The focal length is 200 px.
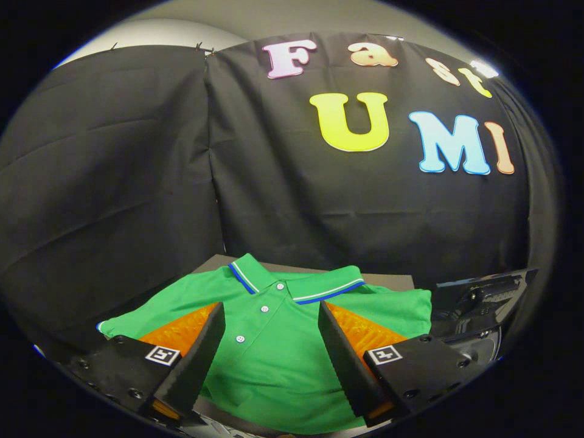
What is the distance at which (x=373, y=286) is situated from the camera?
0.771 ft

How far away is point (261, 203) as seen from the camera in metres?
0.829

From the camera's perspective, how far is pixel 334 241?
33.30 inches

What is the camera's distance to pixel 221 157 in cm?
74.6

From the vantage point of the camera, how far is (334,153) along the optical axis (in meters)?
0.748

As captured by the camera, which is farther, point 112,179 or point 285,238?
point 285,238

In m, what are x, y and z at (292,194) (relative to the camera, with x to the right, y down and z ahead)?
(0.005, -0.114, 0.819)

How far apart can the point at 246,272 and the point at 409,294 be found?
22.3 cm

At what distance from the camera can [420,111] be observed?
570 millimetres

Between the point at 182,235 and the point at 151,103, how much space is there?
604mm

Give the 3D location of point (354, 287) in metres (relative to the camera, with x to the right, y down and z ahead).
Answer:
(0.081, 0.098, 0.231)

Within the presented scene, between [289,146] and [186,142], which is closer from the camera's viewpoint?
[186,142]

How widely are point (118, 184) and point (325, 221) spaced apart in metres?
0.792

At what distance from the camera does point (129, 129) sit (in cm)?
41.9

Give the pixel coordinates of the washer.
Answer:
(480, 304)

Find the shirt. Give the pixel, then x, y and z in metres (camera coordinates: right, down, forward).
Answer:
[271, 359], at (-0.016, 0.148, 0.139)

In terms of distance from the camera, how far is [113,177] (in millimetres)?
410

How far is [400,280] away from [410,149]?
65.8cm

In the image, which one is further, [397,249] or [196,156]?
[397,249]
